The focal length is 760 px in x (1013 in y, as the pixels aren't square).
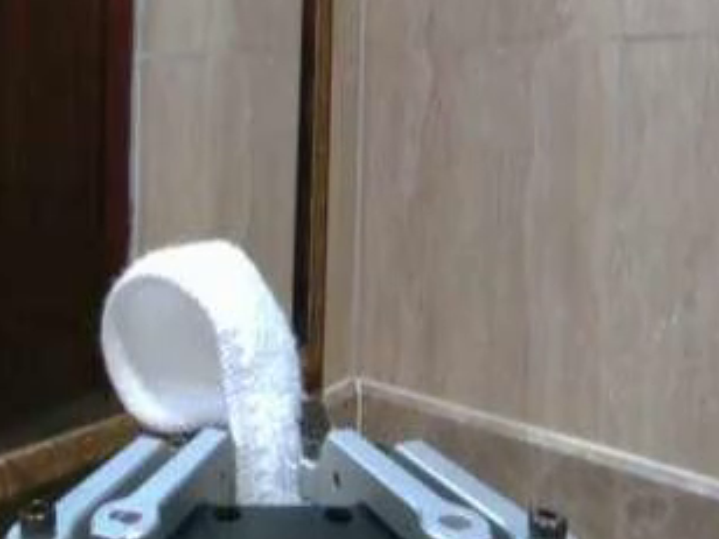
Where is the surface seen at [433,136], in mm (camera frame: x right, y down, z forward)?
(74, -108, 830)

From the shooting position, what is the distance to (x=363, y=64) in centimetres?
86.5

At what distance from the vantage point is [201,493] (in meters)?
0.163

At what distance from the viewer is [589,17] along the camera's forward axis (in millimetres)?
753

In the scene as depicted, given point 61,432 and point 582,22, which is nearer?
point 61,432

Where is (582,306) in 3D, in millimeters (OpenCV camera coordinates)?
(203, 24, 764)

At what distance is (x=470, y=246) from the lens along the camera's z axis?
0.815 meters

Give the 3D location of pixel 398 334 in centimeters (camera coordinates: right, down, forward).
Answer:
(3.7, 5.2, 85.5)

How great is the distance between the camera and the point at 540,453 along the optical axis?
776mm

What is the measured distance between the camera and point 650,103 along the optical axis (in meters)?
0.731

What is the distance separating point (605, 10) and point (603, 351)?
23.9 centimetres

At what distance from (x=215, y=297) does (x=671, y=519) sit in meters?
0.629

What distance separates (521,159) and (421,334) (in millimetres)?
174

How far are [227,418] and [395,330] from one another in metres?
0.671

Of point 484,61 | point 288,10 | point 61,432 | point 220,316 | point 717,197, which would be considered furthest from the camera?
point 288,10

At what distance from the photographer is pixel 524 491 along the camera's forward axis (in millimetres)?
783

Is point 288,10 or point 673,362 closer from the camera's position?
point 673,362

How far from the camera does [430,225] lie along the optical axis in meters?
0.832

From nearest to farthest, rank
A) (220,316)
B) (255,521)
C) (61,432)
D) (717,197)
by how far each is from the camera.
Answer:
1. (255,521)
2. (220,316)
3. (61,432)
4. (717,197)

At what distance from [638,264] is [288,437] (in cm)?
61.3

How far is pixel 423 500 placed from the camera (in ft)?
0.508

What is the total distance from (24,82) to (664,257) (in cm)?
105.1

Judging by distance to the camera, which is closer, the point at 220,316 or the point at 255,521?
the point at 255,521
